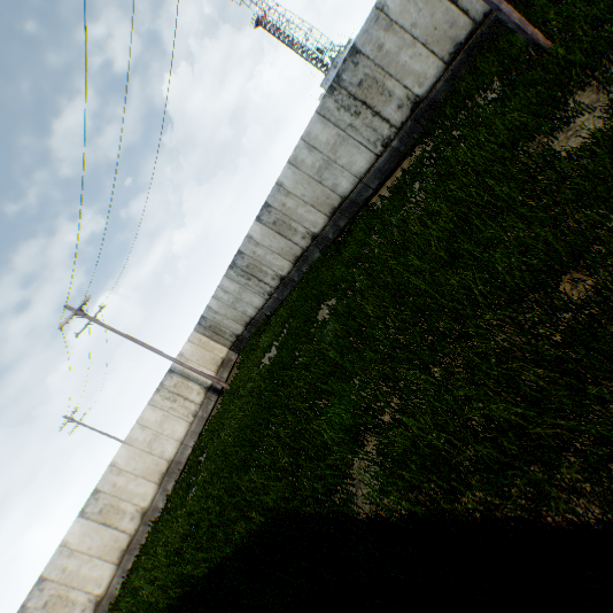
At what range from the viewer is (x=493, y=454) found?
11.9 ft

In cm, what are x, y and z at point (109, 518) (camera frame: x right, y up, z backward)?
(-993, -1067, -1953)

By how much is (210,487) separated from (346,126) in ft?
44.1

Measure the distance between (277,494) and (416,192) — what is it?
8156mm

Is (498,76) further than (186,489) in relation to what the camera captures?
No

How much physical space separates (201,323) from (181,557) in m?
15.6

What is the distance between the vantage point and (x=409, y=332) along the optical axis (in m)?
6.36

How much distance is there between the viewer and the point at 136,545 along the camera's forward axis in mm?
19444

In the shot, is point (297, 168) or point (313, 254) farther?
point (313, 254)

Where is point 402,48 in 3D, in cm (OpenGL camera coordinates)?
(303, 815, -1113)

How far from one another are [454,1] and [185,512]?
18.7 m

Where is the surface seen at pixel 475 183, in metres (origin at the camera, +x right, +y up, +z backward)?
(3.17, 2.31, -6.64)

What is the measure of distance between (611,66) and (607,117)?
4.61 feet

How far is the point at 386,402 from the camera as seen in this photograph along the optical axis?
5686 mm

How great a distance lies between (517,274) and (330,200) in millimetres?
12386

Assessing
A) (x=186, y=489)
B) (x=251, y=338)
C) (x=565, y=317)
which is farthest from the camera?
(x=251, y=338)

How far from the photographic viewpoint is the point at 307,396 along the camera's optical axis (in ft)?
30.5

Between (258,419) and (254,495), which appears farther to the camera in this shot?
(258,419)

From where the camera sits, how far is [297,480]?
6654mm

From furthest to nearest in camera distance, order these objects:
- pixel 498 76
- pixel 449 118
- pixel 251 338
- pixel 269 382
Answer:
pixel 251 338 > pixel 269 382 > pixel 449 118 > pixel 498 76

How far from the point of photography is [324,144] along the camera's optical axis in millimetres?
14076

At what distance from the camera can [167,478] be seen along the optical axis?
21.5 m

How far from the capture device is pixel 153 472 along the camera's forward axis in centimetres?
2134
